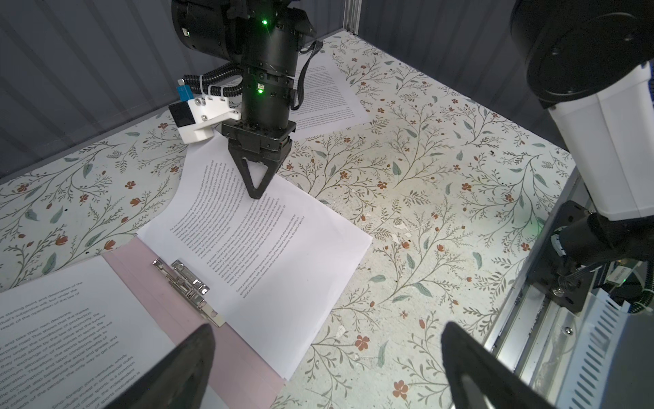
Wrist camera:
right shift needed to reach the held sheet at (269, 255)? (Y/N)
N.
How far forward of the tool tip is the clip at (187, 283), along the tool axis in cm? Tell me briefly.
Roughly 18.4 centimeters.
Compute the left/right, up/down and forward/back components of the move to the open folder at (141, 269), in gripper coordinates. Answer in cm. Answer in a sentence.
Shift 26.5 centimeters to the left, 14.0 centimeters down and 19.9 centimeters forward.
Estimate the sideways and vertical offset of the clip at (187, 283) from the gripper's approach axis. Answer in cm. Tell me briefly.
Move 19.4 centimeters to the left and 15.1 centimeters down.
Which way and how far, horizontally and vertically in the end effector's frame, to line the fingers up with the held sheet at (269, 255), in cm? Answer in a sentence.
Move the gripper 8.5 centimeters to the left and 13.5 centimeters down.
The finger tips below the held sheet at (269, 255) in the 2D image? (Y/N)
Y.
